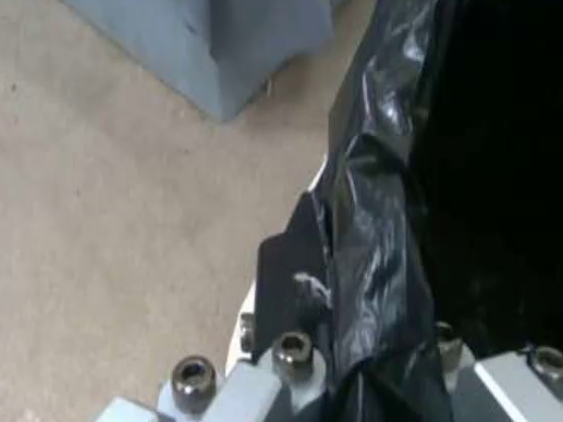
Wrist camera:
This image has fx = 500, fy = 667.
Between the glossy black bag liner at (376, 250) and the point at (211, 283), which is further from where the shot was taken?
The point at (211, 283).
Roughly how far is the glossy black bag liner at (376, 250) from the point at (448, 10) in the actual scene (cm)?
Approx. 5.3 cm.
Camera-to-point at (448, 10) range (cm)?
Approx. 12.4 cm.
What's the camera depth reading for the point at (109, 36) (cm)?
Approx. 73.2 cm.
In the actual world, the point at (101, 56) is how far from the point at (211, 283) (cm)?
Approx. 34.4 cm.
